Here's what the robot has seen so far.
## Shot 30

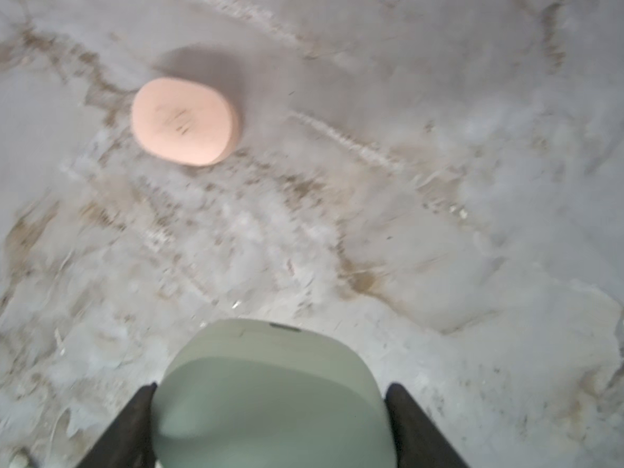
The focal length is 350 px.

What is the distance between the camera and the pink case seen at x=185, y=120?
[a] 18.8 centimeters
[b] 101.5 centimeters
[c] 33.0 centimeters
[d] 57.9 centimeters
a
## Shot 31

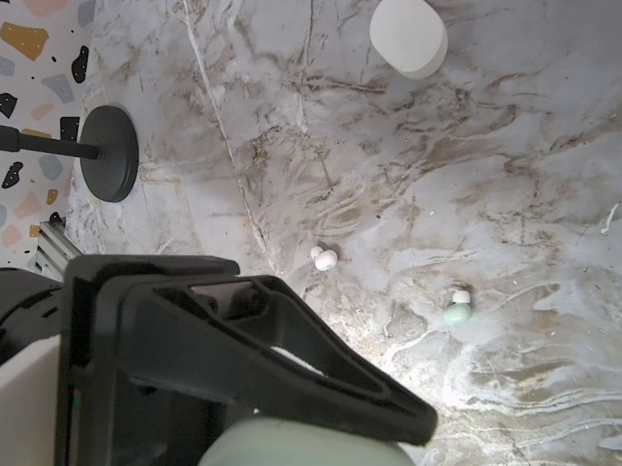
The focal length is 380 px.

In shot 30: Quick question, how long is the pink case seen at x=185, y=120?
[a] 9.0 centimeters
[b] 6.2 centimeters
b
